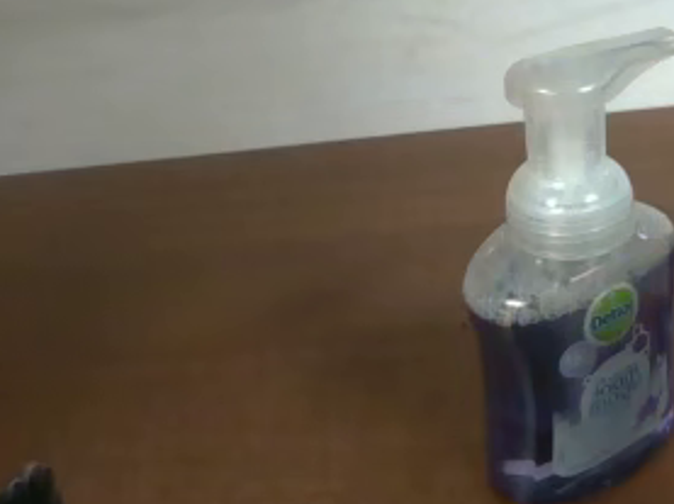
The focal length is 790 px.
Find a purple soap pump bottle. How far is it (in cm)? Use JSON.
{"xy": [577, 334], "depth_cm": 26.2}
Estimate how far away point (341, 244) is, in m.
0.500
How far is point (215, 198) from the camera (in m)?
0.582
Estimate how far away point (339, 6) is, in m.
0.593
